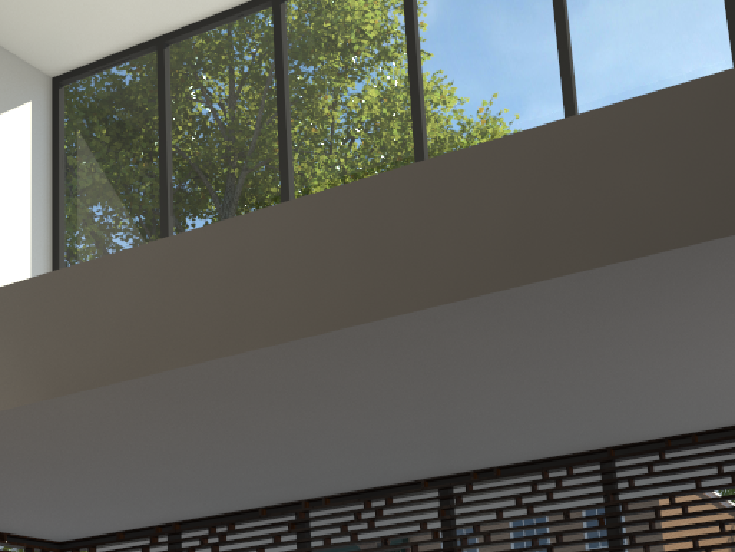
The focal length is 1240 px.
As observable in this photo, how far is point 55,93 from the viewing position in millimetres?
8497

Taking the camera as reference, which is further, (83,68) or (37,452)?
(83,68)

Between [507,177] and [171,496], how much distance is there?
314cm

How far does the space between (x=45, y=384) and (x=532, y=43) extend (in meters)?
3.43

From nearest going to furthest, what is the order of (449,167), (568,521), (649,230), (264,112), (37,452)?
(649,230) < (449,167) < (37,452) < (568,521) < (264,112)

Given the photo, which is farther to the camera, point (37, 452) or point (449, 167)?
point (37, 452)

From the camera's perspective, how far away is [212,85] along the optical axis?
7858mm

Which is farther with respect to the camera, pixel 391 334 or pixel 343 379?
pixel 343 379

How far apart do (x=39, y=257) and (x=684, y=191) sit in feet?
17.4

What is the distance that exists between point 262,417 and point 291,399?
28cm

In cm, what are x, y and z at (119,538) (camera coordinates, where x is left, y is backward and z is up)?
(145, -710, -153)

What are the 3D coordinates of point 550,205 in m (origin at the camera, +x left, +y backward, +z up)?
(-0.56, -3.80, 0.21)

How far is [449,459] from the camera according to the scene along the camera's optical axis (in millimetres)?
5862

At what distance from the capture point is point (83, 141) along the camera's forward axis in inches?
326

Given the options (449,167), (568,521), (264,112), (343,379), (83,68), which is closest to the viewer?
(449,167)

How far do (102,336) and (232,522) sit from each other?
2.48 metres

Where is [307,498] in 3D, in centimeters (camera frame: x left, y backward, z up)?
(32, -653, -119)

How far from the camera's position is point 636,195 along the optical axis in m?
3.67

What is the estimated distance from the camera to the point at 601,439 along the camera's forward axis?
5660 mm

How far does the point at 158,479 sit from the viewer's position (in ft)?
19.4

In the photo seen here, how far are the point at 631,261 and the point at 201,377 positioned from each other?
1.64 meters

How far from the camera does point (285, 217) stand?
14.1ft

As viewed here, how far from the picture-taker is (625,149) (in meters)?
3.74
